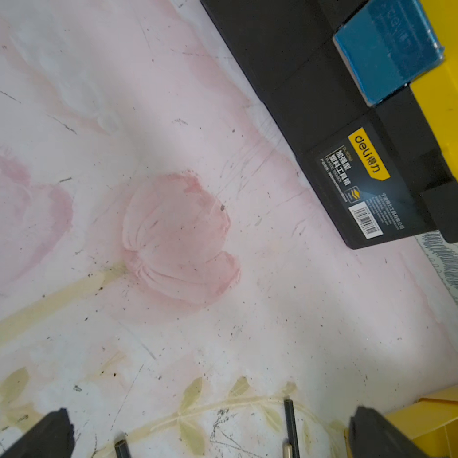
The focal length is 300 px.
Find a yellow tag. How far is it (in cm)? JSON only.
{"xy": [366, 152], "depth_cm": 29.6}
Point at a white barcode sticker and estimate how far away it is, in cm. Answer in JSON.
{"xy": [364, 217], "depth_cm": 33.4}
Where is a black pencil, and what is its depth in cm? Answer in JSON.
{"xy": [287, 403], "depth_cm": 26.8}
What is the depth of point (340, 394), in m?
0.310
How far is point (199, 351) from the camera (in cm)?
23.4
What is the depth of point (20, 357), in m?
0.172
